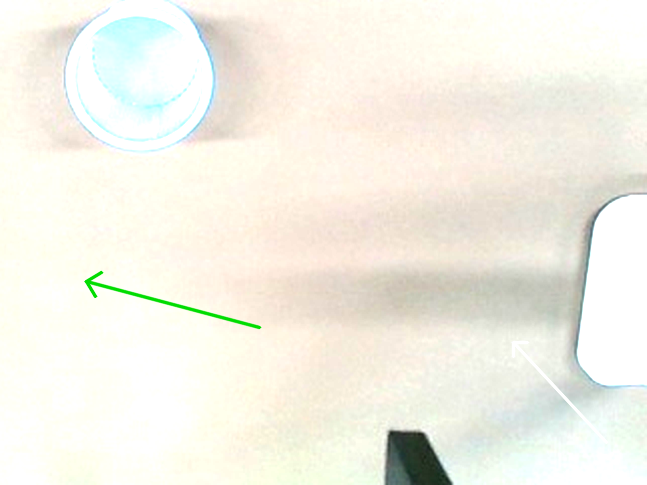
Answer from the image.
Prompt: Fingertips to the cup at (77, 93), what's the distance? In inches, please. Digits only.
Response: 13.8

